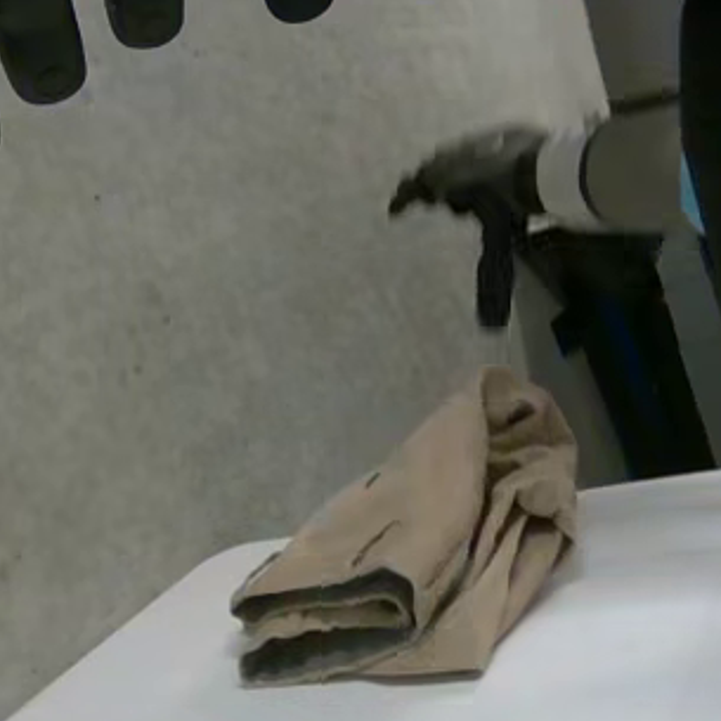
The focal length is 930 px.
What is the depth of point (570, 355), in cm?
190.0
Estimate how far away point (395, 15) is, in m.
1.587
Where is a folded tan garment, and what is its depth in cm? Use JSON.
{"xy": [417, 554], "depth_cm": 57.8}
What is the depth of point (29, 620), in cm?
79.0
